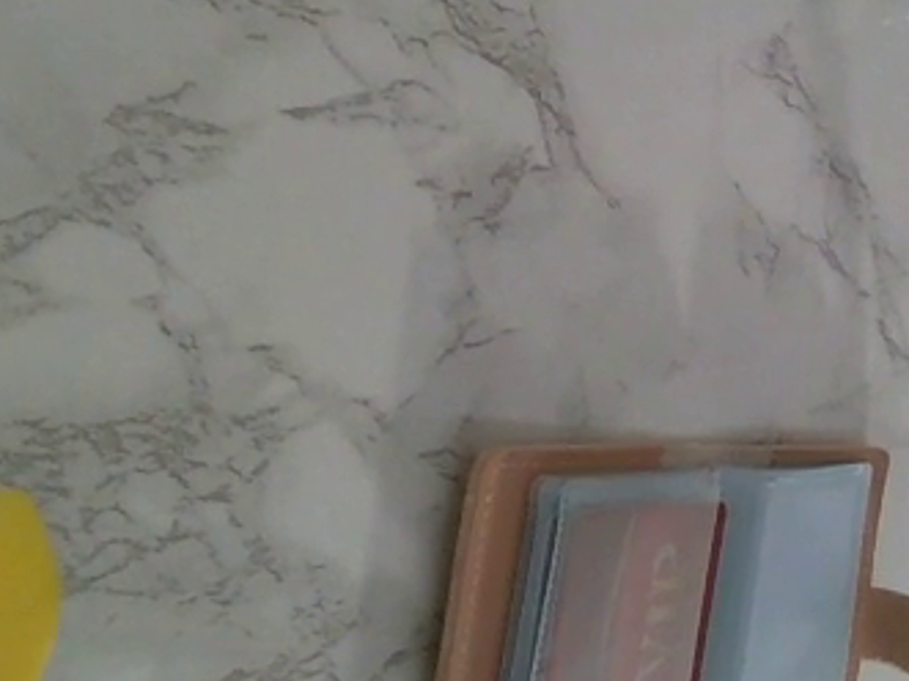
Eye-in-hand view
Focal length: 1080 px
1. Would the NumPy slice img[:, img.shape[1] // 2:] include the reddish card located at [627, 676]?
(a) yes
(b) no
a
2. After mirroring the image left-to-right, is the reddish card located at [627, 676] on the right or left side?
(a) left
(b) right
a
